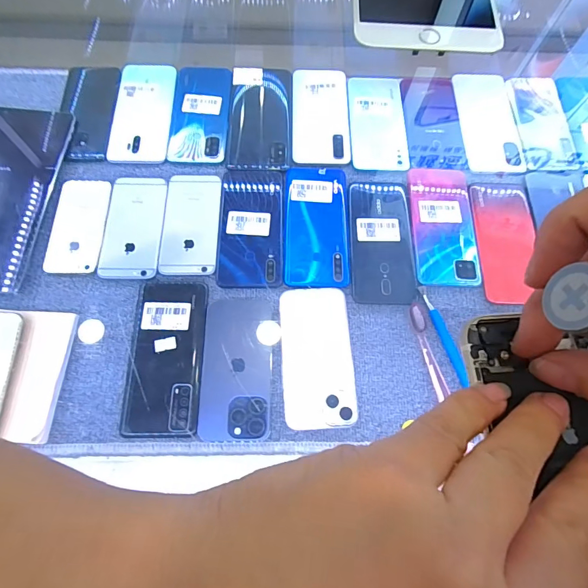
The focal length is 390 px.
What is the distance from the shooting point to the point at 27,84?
54.2 centimetres

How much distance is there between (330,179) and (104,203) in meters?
0.278

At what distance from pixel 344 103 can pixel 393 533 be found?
1.810 ft

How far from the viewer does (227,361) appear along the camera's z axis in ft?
1.336

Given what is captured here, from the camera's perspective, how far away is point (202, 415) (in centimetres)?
38.7

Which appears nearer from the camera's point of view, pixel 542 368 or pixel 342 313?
pixel 542 368

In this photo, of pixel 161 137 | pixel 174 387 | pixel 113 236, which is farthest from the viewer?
pixel 161 137

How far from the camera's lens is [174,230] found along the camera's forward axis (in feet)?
1.517

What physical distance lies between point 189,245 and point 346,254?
185 millimetres

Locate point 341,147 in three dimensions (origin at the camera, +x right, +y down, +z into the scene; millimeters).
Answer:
(62, -190, 508)

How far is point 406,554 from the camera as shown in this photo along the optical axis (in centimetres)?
7.4

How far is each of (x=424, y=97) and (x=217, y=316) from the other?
0.413 m

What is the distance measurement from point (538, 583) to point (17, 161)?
966 mm

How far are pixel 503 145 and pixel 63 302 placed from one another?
575 millimetres

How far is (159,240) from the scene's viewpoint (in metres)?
0.460

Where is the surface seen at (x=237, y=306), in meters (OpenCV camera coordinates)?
(-0.063, 0.014, 0.437)

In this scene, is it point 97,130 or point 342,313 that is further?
point 97,130

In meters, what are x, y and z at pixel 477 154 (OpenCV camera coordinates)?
(0.240, -0.183, 0.511)

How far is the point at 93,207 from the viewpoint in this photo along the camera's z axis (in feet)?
1.543

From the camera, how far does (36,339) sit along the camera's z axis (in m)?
0.407

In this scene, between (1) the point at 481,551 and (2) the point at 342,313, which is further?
(2) the point at 342,313

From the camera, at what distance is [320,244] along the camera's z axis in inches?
18.13

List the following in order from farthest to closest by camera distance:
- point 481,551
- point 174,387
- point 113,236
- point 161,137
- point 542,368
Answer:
1. point 161,137
2. point 113,236
3. point 174,387
4. point 542,368
5. point 481,551
